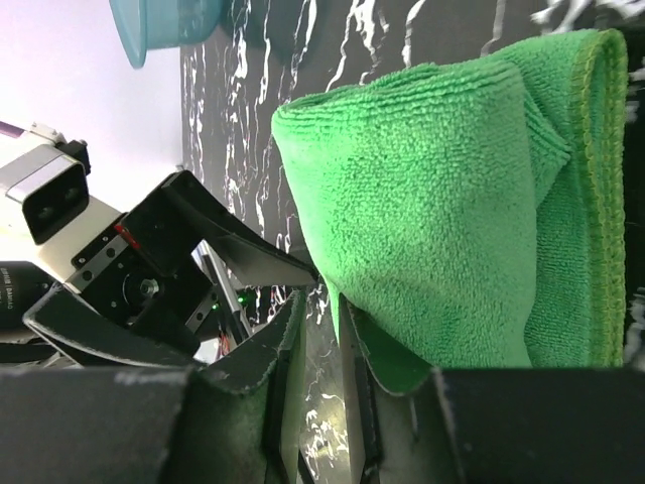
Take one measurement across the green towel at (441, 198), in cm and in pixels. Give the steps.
Real size ≈ 9.3 cm
Endpoints: (294, 198), (622, 198)
Size in the image = 622 - 294 = 328 px
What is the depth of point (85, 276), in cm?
23.3
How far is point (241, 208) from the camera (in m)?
0.43
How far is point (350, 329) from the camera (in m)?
0.10
